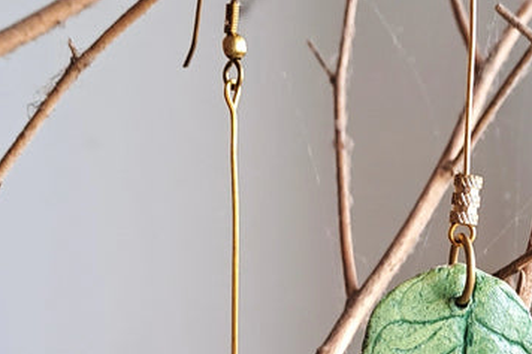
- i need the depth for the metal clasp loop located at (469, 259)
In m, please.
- Roughly 0.195 m
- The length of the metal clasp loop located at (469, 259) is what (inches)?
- Roughly 0.4 in
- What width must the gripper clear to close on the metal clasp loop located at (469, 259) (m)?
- Roughly 0.003 m
